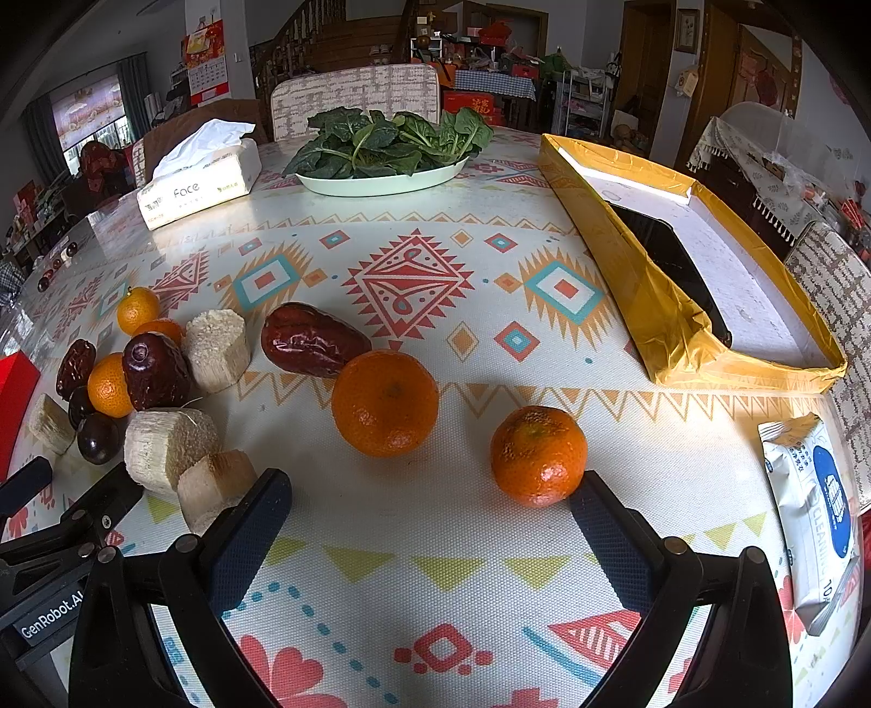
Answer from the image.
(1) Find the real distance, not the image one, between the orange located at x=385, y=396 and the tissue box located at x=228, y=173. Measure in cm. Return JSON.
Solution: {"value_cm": 32.9}
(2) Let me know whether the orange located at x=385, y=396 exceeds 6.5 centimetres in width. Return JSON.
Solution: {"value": false}
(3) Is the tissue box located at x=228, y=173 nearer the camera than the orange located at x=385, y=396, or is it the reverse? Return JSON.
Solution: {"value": "orange"}
